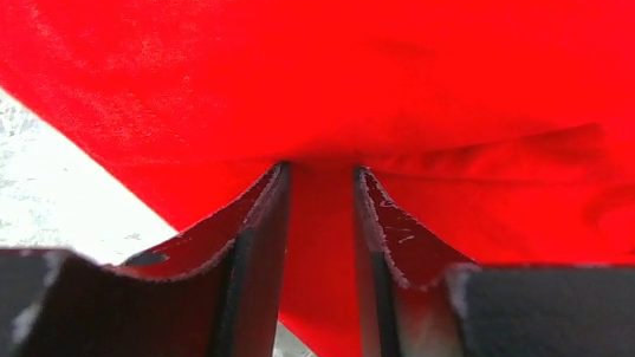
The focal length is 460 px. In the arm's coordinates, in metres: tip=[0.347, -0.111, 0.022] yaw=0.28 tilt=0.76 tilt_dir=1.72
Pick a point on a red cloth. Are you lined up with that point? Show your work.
Red cloth: pixel (475, 17)
Where the gripper would land if it went straight down: (319, 171)
Gap right in the picture ≈ 0.048 m
Gap up in the picture ≈ 0.051 m
Picture right, in the arm's axes = (cos(yaw), sin(yaw)) = (cos(0.28), sin(0.28)) = (0.961, 0.276)
Picture up, in the arm's axes = (-sin(yaw), cos(yaw)) = (-0.276, 0.961)
Move = gap right × picture right + gap up × picture up = 0.048 × (0.961, 0.276) + 0.051 × (-0.276, 0.961) = (0.032, 0.062) m
New position = tip + move = (0.347, -0.111) + (0.032, 0.062) = (0.379, -0.049) m
Distance to move = √(0.032² + 0.062²) = 0.070 m
Lined up (within 0.02 m)? 0.070 ≥ 0.02, so no
